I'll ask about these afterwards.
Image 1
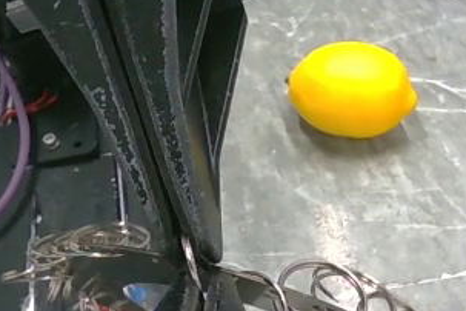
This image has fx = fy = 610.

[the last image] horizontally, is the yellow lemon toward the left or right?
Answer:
Right
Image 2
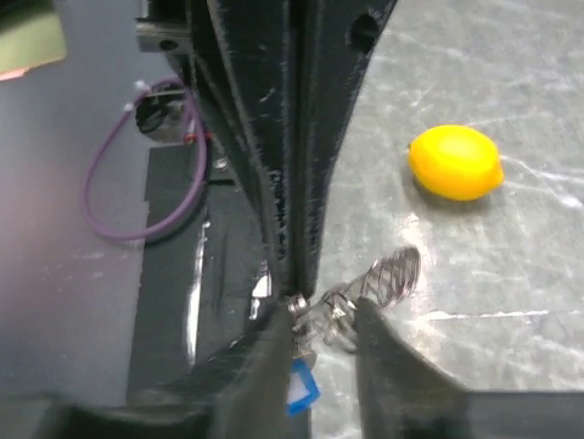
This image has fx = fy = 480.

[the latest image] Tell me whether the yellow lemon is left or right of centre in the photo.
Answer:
Right
